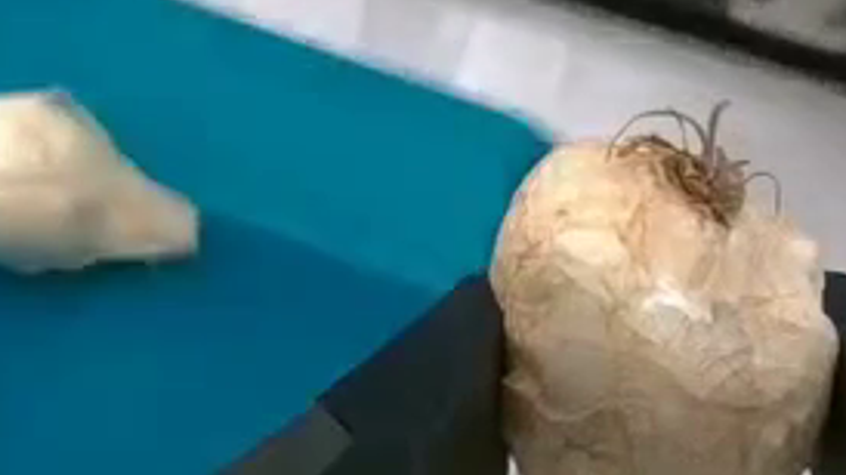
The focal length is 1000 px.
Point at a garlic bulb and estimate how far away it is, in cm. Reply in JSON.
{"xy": [35, 202], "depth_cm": 23.3}
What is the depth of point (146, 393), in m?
0.244
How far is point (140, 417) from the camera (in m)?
0.240
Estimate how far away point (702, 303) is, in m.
0.087
